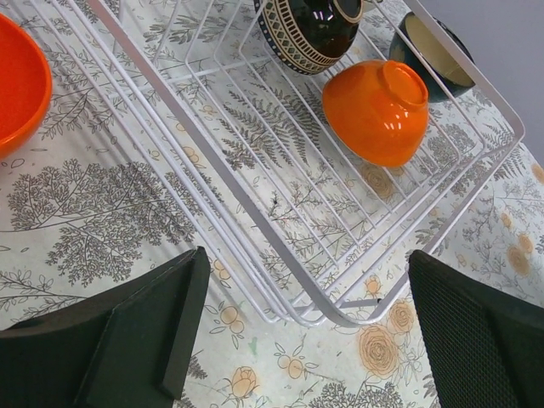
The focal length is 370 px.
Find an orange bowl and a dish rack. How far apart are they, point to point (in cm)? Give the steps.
Orange bowl: at (376, 93), depth ≈ 32.9 cm
Dish rack: at (318, 212), depth ≈ 33.2 cm
Offset across the image ≈ 12.0 cm
Depth offset = 33.2 − 32.9 = 0.3 cm
Distance = √(offset across the image² + depth offset²) = √(12.0² + 0.3²) = 12.0 cm
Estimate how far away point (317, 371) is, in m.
0.266
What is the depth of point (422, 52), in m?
0.498
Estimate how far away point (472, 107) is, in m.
0.577
